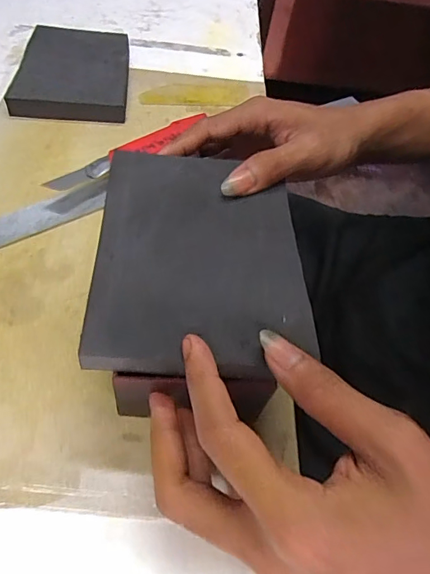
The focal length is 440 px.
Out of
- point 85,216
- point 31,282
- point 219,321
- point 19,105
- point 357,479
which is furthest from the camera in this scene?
point 19,105

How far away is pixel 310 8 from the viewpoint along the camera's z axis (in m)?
1.031

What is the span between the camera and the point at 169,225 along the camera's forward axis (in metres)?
0.249

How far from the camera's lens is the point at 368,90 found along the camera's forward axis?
4.317 feet

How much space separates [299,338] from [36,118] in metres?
0.355

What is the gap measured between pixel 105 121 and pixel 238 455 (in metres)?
0.360

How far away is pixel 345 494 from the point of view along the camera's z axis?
0.579ft

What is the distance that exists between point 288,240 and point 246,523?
13.8 centimetres

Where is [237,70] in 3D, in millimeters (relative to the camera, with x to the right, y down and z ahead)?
(27, -269, 515)

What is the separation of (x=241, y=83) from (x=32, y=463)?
0.438 m

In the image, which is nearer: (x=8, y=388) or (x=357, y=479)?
(x=357, y=479)

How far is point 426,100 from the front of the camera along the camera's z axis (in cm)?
33.0

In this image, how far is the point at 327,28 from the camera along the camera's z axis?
1097 mm

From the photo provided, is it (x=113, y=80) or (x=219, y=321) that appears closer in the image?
(x=219, y=321)

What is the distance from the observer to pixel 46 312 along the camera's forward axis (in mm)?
304

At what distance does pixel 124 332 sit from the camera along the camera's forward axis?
0.700 feet

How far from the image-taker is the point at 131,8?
0.586 m

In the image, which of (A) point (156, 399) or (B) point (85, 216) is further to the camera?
(B) point (85, 216)

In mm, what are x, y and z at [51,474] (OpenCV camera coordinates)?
(-92, 102, 252)

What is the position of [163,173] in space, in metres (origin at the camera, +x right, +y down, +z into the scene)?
(-0.033, -0.073, 0.271)

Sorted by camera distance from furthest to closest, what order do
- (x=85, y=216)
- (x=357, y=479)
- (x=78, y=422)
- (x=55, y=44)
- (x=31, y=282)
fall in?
(x=55, y=44), (x=85, y=216), (x=31, y=282), (x=78, y=422), (x=357, y=479)

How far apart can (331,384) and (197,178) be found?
0.484ft

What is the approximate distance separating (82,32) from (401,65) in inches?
41.78
